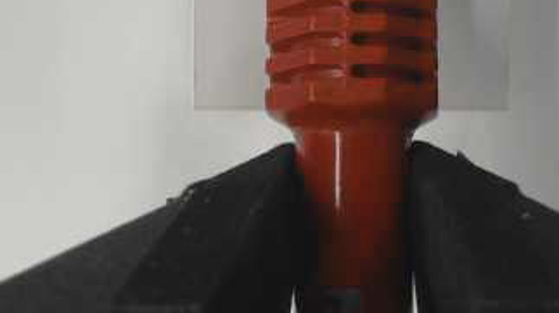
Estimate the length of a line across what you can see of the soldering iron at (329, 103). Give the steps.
True size ≈ 2.4 cm
Edge pixels: (267, 103), (438, 103)
Apparent size = 438 − 267 = 171 px
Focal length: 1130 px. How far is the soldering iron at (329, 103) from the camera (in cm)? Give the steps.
Depth = focal length × true size / apparent size = 1130 × 2.4 / 171 = 15.9 cm
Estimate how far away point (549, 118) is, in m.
0.22
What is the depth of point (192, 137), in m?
0.21
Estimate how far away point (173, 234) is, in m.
0.11
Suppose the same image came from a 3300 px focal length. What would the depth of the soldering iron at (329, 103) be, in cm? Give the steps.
Depth = focal length × true size / apparent size = 3300 × 2.4 / 171 = 46.3 cm
